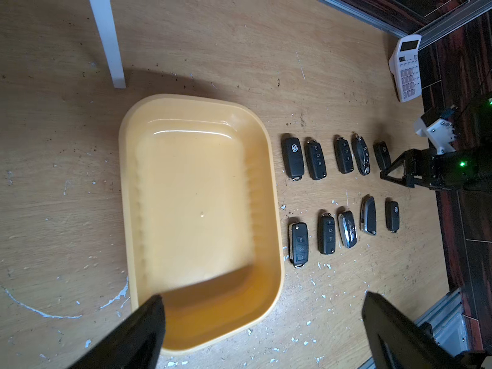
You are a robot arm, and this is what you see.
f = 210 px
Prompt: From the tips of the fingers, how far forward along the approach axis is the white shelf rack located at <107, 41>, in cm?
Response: 14.9cm

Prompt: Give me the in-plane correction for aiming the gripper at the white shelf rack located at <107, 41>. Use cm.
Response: left: 13.2cm, up: 11.2cm

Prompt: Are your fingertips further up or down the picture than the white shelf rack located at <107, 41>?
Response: down

